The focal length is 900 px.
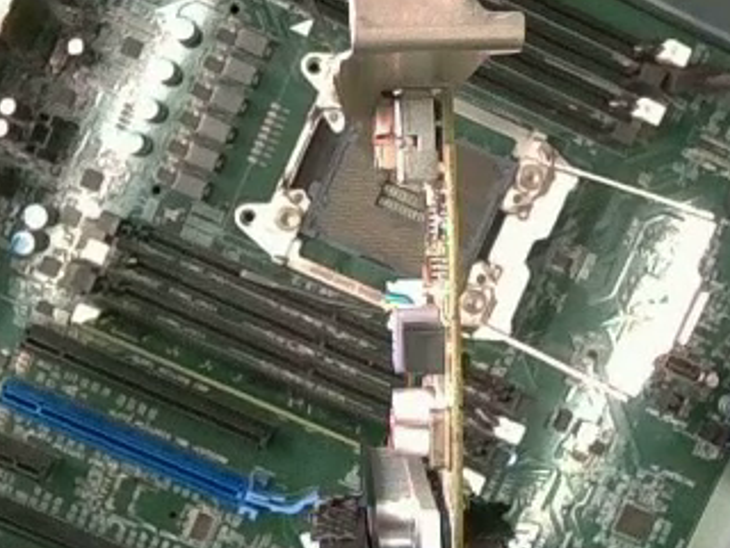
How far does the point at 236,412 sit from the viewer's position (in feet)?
1.020

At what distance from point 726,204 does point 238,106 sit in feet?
0.562

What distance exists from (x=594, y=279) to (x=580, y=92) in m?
0.064

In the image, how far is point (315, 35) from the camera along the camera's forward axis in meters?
0.303

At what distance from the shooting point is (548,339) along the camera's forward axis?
0.313 metres

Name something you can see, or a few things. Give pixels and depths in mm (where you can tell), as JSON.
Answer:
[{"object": "CPU socket", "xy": [315, 181], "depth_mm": 306}, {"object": "motherboard", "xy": [158, 307], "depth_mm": 305}, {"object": "gpu", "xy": [423, 284]}]

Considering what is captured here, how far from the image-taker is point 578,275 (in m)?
0.312

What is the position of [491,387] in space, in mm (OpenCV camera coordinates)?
(43, 39, 308)

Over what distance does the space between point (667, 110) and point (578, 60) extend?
0.117 ft

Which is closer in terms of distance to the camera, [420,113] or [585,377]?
[420,113]

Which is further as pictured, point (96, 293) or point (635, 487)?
point (635, 487)

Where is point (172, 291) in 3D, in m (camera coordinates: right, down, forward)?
(-0.066, 0.006, 0.306)

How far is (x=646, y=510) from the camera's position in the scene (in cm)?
32.0

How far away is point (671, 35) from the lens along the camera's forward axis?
0.304 metres

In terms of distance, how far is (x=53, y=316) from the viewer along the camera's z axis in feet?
1.010

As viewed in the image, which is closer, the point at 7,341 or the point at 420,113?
the point at 420,113

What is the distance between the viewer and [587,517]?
1.046 feet

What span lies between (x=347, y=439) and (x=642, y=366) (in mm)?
104
